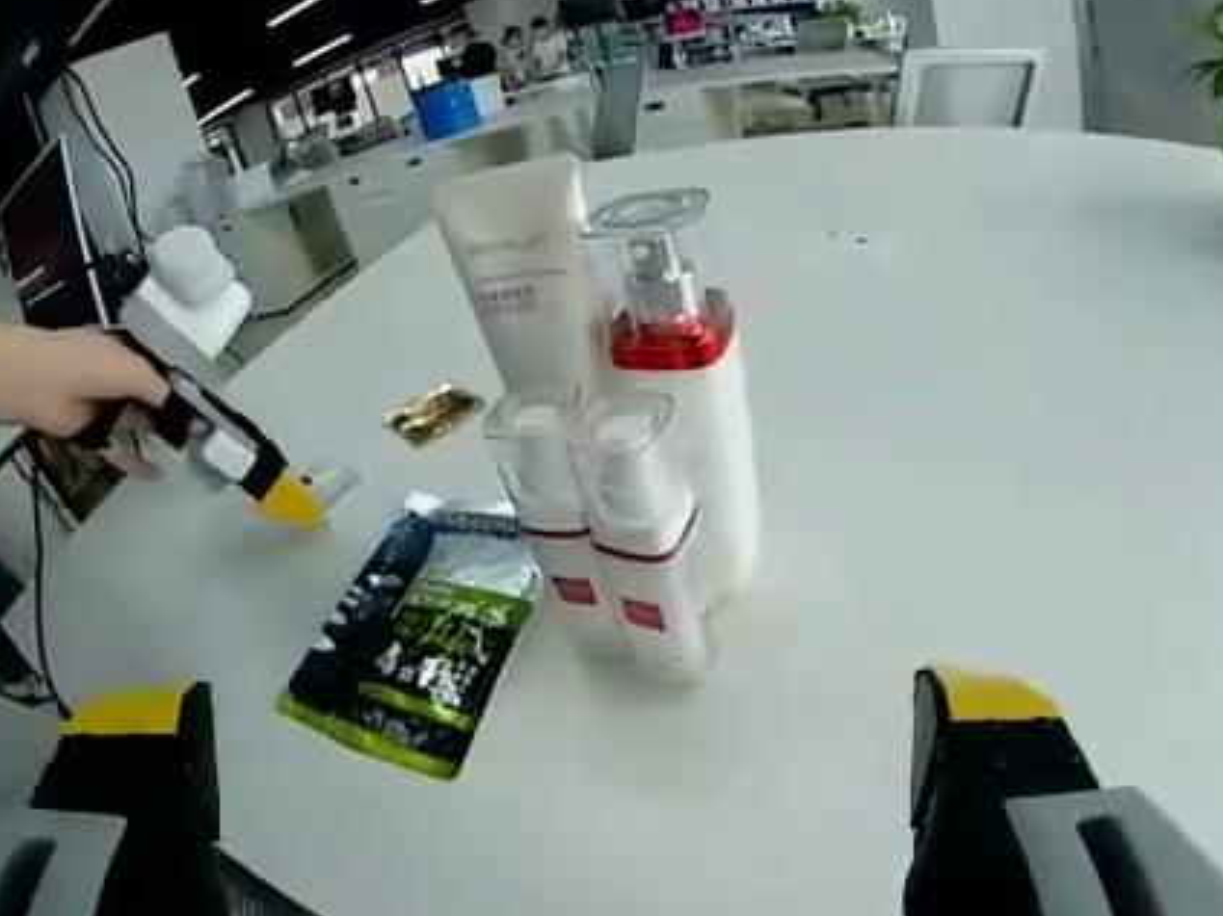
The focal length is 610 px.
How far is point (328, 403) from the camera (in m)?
0.531
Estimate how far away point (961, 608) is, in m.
0.200
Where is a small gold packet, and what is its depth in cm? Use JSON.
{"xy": [435, 414], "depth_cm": 45.2}
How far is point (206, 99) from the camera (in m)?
4.510
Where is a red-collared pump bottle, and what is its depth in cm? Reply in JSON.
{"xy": [672, 327], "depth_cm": 18.6}
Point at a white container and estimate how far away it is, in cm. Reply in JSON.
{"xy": [513, 221], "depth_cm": 19.6}
